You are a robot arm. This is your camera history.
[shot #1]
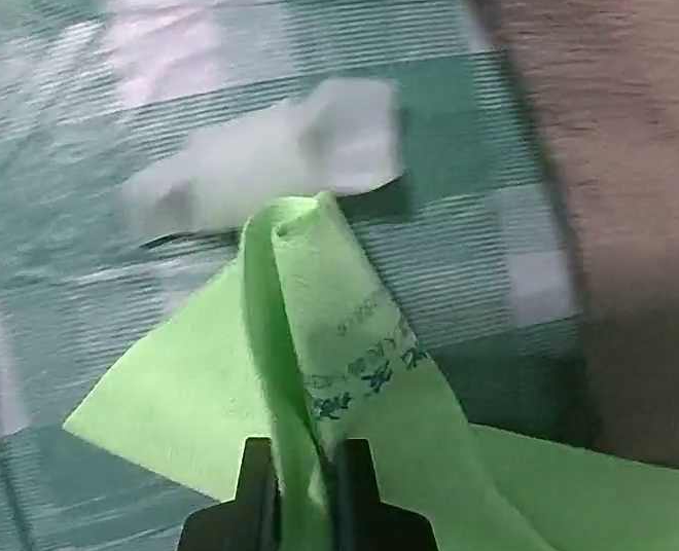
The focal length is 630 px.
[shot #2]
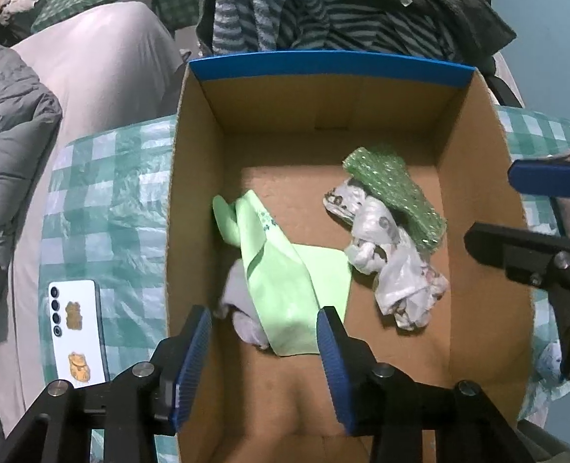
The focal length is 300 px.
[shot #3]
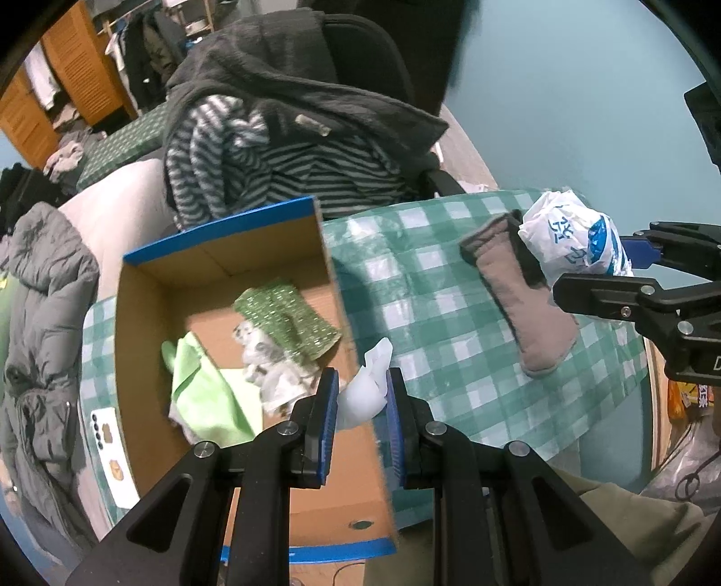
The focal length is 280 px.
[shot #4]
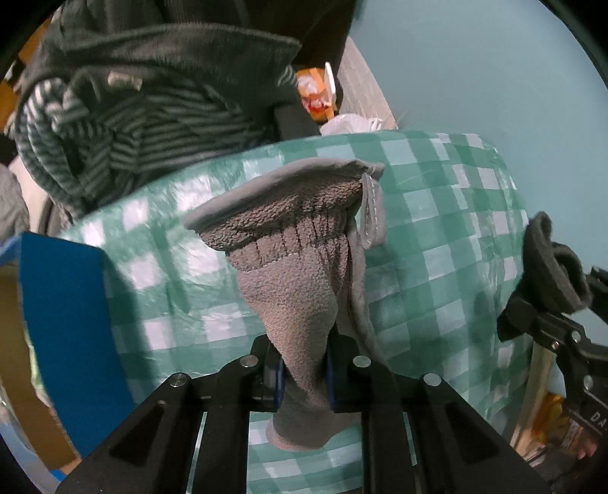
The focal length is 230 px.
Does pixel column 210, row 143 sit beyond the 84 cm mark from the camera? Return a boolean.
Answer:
false
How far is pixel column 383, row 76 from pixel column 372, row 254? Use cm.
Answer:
64.5 cm
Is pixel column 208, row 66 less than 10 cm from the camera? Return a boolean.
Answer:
false
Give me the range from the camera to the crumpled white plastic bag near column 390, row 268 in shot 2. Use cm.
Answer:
22.0 cm
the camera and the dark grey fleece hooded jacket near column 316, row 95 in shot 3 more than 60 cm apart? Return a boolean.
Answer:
false
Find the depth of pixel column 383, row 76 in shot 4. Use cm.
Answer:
51.3 cm
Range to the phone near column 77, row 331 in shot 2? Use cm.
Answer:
24.8 cm
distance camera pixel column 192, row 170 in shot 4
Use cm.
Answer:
19.9 cm
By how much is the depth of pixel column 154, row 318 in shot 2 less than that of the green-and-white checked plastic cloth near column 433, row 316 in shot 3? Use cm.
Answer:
6.2 cm
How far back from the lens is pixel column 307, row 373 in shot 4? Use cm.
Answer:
8.3 cm
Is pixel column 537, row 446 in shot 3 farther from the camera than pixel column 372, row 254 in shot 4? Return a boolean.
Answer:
true
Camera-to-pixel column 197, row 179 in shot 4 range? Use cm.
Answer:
19.8 cm
